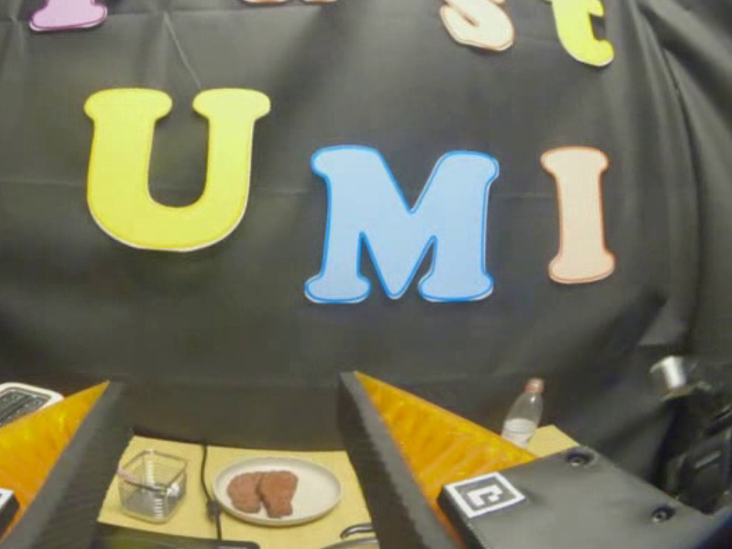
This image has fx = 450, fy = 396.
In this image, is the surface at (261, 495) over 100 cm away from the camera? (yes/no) no
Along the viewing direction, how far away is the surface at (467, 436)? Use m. roughly 0.122 m
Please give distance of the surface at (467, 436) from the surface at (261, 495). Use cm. roughly 67.1 cm
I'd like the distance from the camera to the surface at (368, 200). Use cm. roughly 79.0 cm
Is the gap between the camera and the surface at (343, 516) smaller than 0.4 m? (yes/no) no
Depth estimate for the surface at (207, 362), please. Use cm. roughly 77.2 cm
